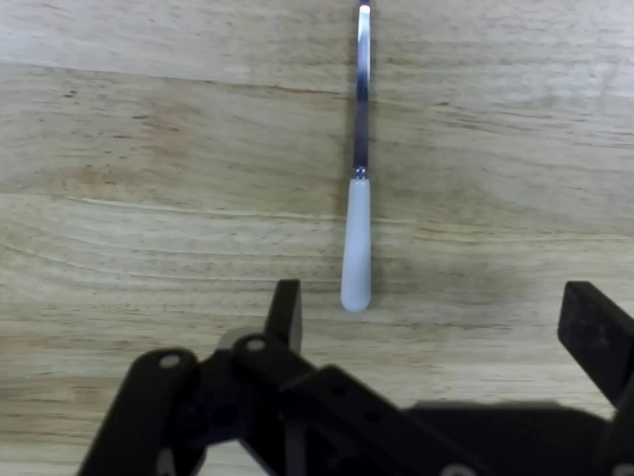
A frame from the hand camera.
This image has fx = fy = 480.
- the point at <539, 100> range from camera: 197 mm
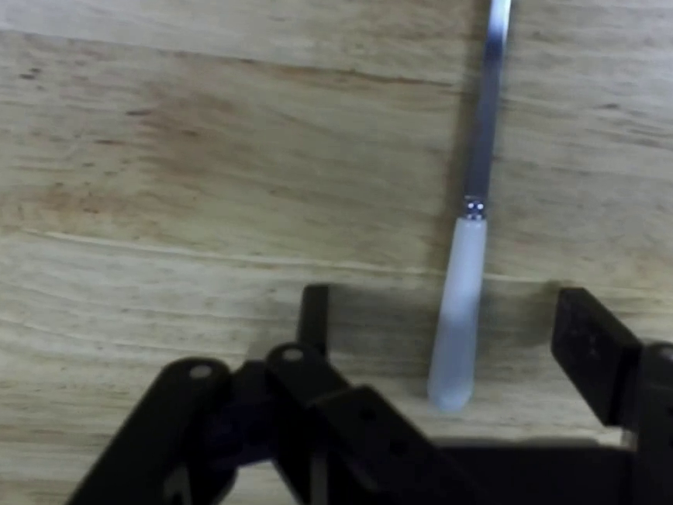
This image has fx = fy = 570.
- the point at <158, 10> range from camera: 139 mm
